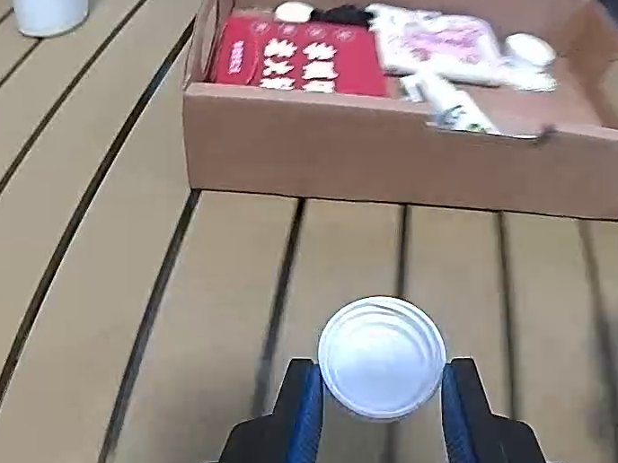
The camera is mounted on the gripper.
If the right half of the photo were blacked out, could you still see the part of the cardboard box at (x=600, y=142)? No
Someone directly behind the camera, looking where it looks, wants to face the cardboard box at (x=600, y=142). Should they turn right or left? Right
